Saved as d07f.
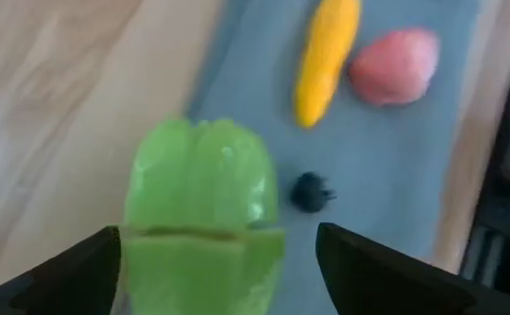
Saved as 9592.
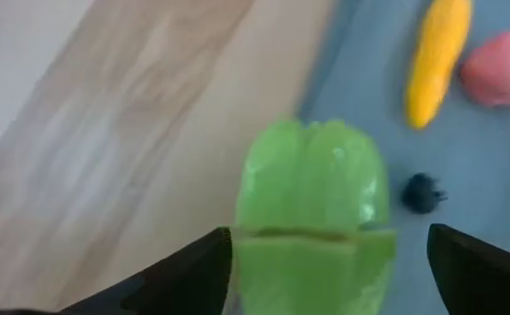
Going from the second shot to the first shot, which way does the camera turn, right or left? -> right
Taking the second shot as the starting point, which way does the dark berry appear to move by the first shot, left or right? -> left
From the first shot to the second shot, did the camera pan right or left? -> left
